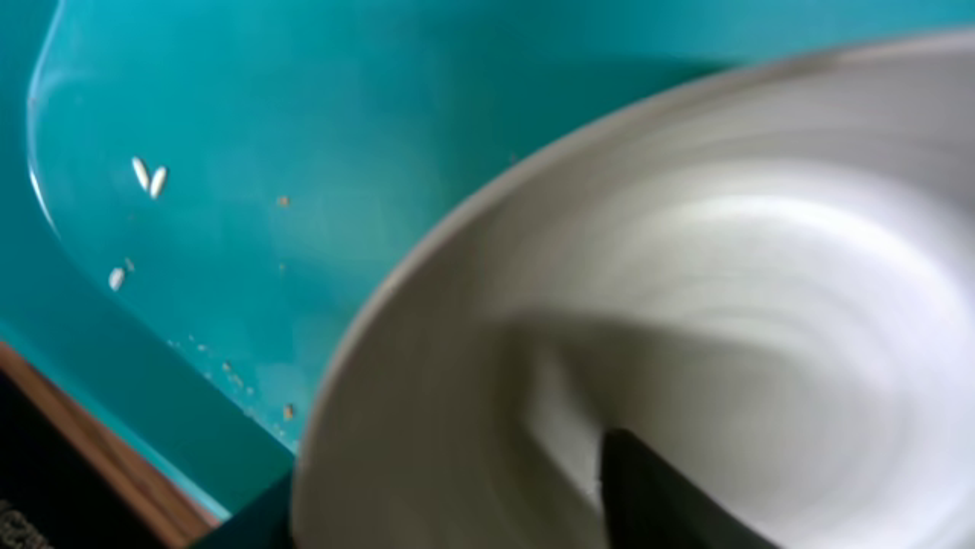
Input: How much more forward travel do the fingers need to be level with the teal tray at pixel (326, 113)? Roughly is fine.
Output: Something like 3 centimeters.
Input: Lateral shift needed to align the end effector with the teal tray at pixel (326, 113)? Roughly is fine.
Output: 3 centimeters left or so.
